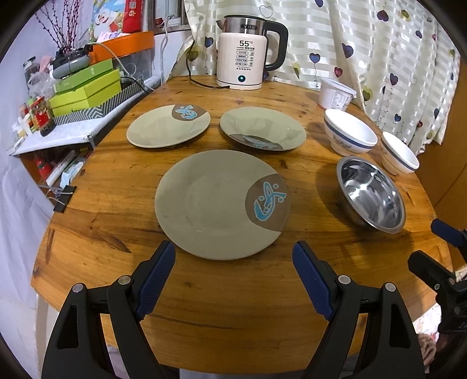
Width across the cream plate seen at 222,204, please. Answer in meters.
Around 0.145 meters

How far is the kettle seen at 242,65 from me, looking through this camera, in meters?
Around 0.398 meters

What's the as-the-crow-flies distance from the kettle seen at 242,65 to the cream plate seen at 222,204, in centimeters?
Around 42.1 centimeters

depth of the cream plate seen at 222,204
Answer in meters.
Around 0.198 meters

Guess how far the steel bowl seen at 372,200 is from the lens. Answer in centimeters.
Around 20.9 centimeters

